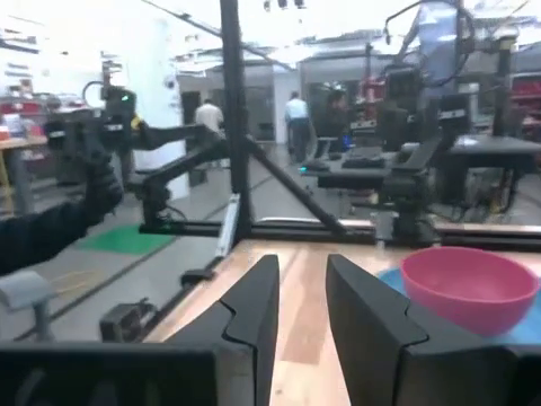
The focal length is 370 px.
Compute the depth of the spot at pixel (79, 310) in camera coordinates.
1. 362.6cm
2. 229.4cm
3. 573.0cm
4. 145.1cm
2. 229.4cm
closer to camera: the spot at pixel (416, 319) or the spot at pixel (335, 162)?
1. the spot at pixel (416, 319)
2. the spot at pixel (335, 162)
1. the spot at pixel (416, 319)
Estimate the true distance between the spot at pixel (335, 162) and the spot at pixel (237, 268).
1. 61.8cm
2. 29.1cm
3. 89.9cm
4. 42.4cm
3. 89.9cm
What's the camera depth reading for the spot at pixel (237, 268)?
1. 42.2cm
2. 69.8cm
2. 69.8cm
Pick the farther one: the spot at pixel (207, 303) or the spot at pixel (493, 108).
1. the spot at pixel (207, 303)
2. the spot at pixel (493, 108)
2. the spot at pixel (493, 108)
